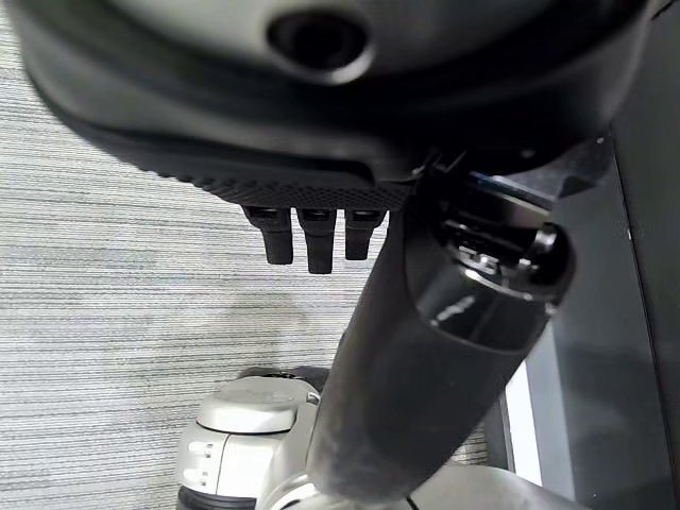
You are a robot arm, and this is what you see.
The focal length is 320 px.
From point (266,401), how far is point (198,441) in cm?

Approx. 5.4 centimetres.

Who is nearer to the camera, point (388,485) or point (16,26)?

Point (16,26).

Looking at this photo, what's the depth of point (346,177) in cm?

Approx. 6.7 centimetres.

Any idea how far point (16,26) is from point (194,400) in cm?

Approx. 60.3 centimetres.

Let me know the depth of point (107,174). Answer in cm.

Approx. 56.2 centimetres.

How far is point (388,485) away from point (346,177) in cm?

Approx. 9.4 centimetres.

